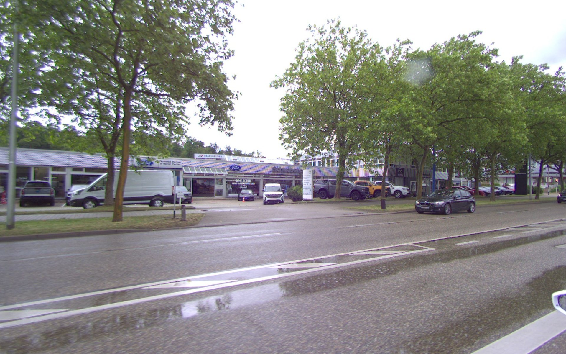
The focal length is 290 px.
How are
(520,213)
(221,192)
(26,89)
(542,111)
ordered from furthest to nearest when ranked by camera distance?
(221,192) > (542,111) > (520,213) > (26,89)

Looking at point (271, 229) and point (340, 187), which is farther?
point (340, 187)

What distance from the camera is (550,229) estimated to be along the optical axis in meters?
9.48

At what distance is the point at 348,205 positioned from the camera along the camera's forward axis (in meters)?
19.6

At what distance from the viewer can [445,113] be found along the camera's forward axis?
756 inches

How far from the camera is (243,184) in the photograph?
36.2m

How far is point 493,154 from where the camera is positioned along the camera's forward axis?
35.3 m

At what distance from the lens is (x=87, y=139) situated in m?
16.4

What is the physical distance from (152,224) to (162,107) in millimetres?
7359

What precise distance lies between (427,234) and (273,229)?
15.2 ft

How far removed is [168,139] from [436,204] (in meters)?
15.7

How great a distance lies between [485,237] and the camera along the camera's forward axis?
318 inches

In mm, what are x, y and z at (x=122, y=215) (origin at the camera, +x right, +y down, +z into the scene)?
(-6922, 1473, 12382)

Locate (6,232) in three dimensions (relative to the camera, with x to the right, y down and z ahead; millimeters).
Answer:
(-8072, 1495, 8407)

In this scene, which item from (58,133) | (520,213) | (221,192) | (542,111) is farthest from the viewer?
(221,192)

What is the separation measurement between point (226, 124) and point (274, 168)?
25.6 meters

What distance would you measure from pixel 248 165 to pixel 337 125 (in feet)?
58.8

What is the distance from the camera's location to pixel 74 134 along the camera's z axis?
643 inches

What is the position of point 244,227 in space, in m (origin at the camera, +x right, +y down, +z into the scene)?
(-1.46, 1.66, 10.48)

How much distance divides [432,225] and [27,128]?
2132 cm

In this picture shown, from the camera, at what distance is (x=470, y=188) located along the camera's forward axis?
42211 mm

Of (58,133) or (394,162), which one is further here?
(394,162)

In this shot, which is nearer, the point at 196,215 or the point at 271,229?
the point at 271,229
